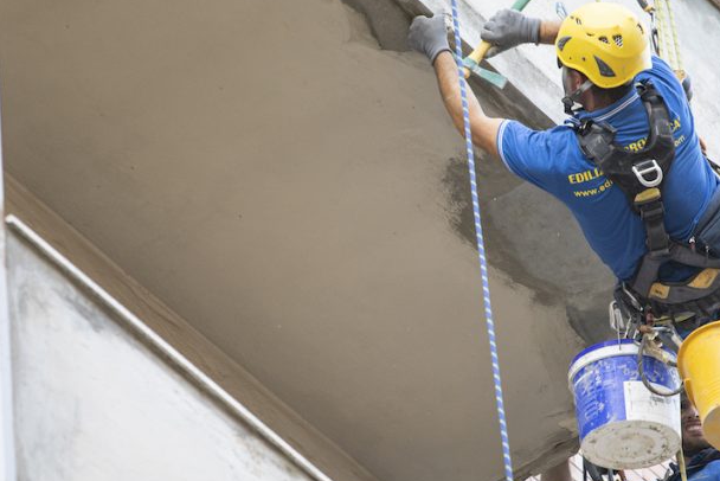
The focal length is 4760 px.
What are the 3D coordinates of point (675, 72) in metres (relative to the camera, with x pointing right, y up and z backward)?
(1.15, 0.61, -17.38)

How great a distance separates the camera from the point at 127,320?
11624mm

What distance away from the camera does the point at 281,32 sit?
53.2 ft

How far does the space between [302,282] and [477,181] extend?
128 cm

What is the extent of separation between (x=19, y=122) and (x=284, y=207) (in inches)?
41.4

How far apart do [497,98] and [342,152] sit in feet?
2.44

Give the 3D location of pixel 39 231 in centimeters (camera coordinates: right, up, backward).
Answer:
(-117, 3, -1736)

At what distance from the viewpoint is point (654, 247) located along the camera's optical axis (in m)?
15.9

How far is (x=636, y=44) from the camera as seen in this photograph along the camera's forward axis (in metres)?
15.6

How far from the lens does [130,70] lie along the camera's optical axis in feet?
54.4

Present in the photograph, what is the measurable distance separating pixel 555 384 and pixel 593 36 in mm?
3207

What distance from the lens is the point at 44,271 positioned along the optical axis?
37.3ft

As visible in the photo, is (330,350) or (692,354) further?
(330,350)

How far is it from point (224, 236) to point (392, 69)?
157cm

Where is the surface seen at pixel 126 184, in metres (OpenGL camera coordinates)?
(-0.85, 0.21, -17.38)

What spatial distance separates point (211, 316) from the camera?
1834cm

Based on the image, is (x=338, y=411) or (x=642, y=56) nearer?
(x=642, y=56)

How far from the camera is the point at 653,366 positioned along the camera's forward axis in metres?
15.7

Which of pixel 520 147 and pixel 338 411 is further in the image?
pixel 338 411

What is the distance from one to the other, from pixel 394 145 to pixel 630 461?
6.00 feet

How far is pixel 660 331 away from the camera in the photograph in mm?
16030
